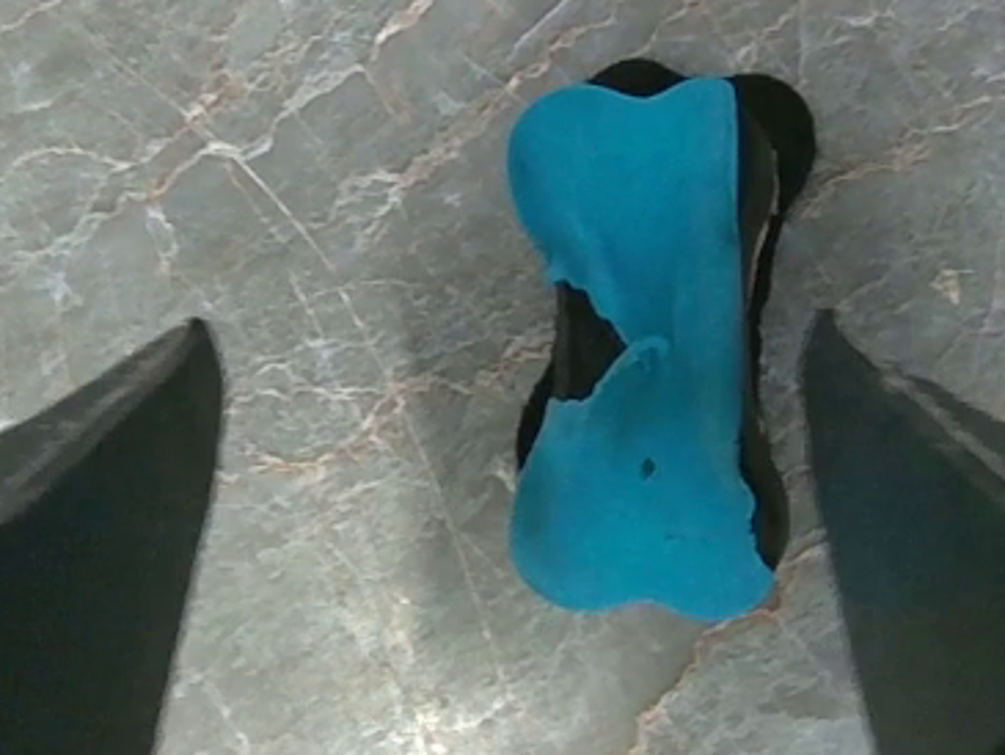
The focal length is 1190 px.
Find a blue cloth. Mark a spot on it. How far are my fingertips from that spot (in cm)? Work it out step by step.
Where the fingertips would meet: at (512, 350), depth ≈ 15.0 cm
Blue cloth: at (623, 177), depth ≈ 16.1 cm
Forward = object depth - fingertip depth = 16.1 - 15.0 = 1.1 cm
Right of the fingertips ≈ 1.5 cm
Down from the fingertips ≈ -2.2 cm
Straight-line distance = √(forward² + right² + down²) = √(1.1² + 1.5² + (-2.2)²) = 2.9 cm
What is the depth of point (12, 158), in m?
0.213
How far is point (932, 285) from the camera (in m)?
0.176
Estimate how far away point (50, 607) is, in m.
0.094
